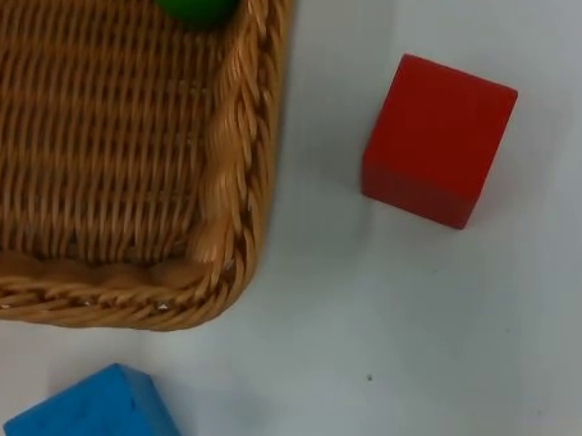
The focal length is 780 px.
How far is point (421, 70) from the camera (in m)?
0.313
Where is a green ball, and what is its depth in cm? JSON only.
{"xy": [201, 5], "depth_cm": 33.3}
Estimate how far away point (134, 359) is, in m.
0.347
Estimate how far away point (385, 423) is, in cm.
33.8
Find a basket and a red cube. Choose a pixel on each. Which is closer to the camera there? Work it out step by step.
Basket: at (90, 157), depth ≈ 35.0 cm
Red cube: at (443, 120), depth ≈ 31.0 cm
Compare the depths: 31.0 < 35.0
Answer: red cube
